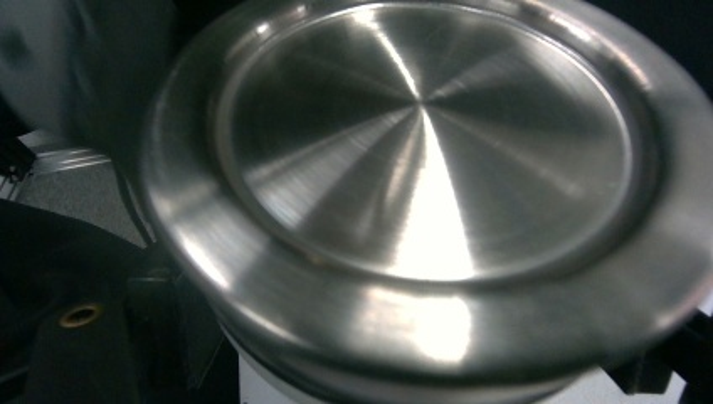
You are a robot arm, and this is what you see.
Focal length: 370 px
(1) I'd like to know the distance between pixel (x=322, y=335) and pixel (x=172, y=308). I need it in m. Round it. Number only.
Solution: 0.04
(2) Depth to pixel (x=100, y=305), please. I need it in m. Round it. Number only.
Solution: 0.07
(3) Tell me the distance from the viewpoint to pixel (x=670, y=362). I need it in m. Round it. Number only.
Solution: 0.07
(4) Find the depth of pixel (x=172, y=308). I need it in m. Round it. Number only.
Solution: 0.07
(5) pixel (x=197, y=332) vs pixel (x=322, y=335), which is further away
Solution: pixel (x=197, y=332)
